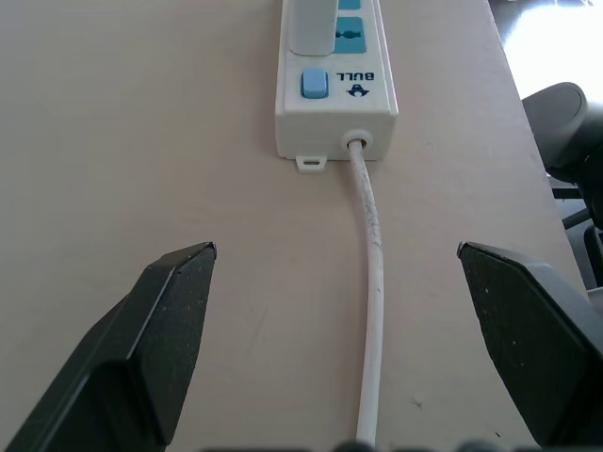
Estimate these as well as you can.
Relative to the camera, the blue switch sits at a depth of 17.1 centimetres.
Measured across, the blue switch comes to 1.3 centimetres.
